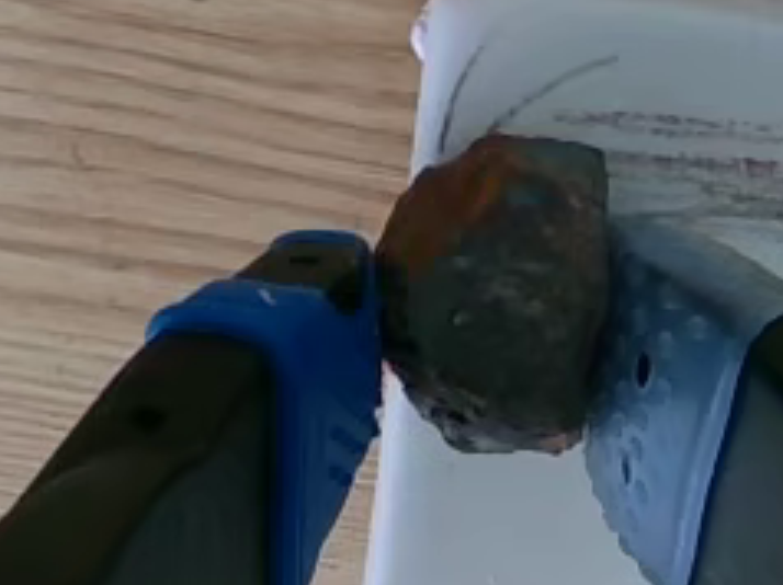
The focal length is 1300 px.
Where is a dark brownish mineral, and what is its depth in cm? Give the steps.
Pixel: (491, 254)
Opposite edges: (383, 294), (606, 294)
Apparent size = 606 - 383 = 223 px
True size: about 2.2 cm
Distance from the camera = focal length * true size / apparent size = 1300 * 2.2 / 223 = 12.8 cm
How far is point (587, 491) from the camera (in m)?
0.13
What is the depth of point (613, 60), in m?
0.11
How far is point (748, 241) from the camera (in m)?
0.11
